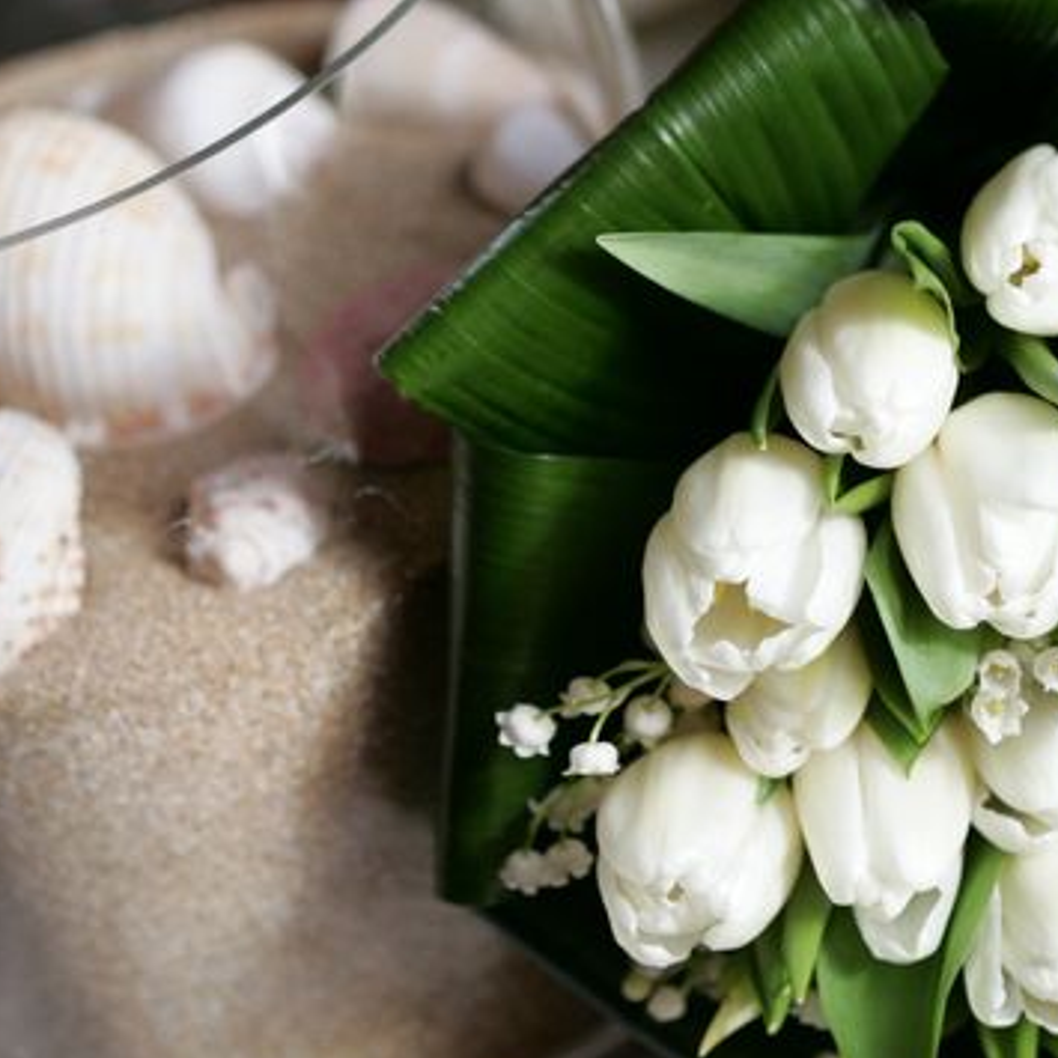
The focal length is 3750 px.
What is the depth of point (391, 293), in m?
0.77
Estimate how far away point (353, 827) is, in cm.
76.5
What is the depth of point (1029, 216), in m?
0.67
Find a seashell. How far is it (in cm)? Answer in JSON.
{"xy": [75, 284], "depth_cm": 73.3}
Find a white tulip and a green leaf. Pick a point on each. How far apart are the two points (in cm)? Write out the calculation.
White tulip: at (749, 567), depth ≈ 66.4 cm
Green leaf: at (901, 999), depth ≈ 72.6 cm
Difference across the image ≈ 9.1 cm
Depth difference = 72.6 − 66.4 = 6.2 cm
Straight-line distance = √(difference across the image² + depth difference²) = √(9.1² + 6.2²) = 11.0 cm
